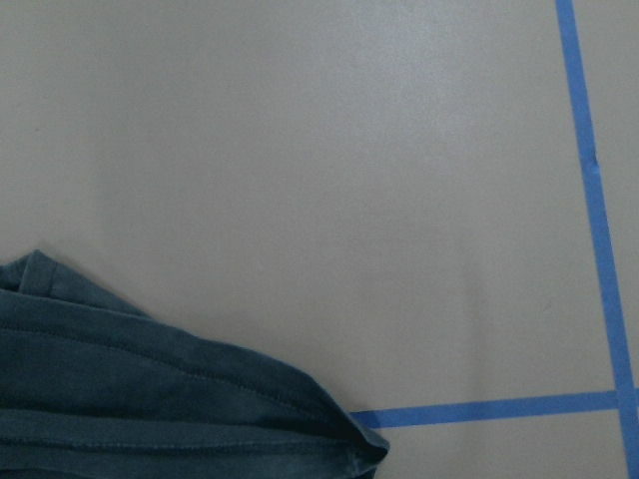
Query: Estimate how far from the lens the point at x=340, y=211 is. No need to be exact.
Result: 27 centimetres
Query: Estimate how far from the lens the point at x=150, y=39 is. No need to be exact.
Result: 29 centimetres
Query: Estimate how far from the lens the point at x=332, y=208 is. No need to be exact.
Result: 27 centimetres
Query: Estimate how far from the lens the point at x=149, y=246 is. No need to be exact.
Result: 27 centimetres
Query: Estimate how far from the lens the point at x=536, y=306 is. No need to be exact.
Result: 26 centimetres
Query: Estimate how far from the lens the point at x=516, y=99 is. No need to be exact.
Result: 27 centimetres
